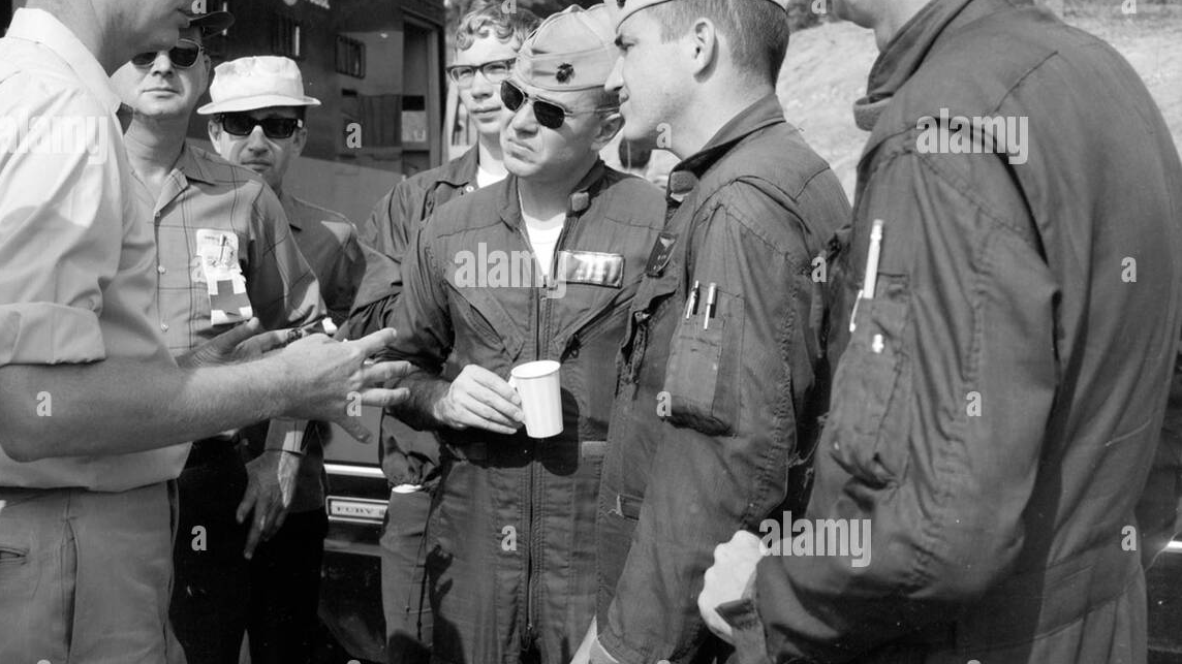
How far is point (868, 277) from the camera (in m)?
1.62
